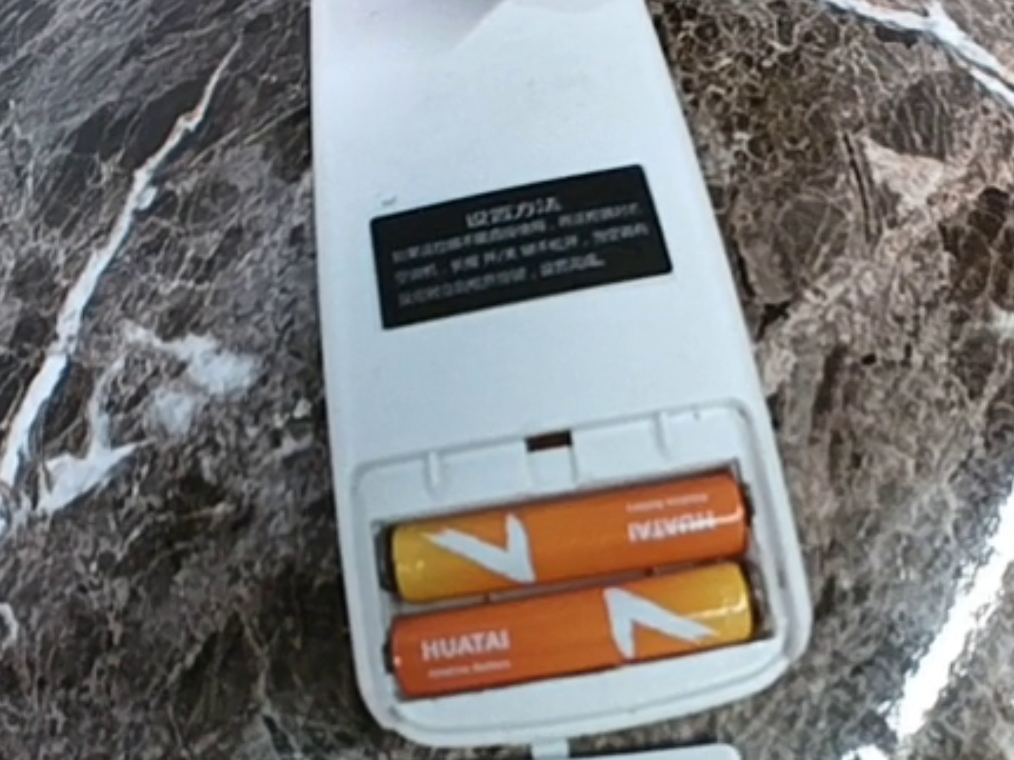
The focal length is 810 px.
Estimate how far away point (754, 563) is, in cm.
9.2
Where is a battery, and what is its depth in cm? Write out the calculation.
Position in the image: (690, 518)
Endpoints: (392, 568), (748, 511)
Size in pixels = √((748 − 392)² + (568 − 511)²) = 361 px
Real size ≈ 4.3 cm
Distance = focal length × real size ÷ size in pixels = 810 × 4.3 ÷ 361 = 9.6 cm
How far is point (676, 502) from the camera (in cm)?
9.2
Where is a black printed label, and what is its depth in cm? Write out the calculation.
Position in the image: (575, 234)
Endpoints: (378, 273), (657, 217)
Size in pixels = √((657 − 378)² + (273 − 217)²) = 285 px
Real size ≈ 3.6 cm
Distance = focal length × real size ÷ size in pixels = 810 × 3.6 ÷ 285 = 10.2 cm
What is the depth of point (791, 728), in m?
0.101
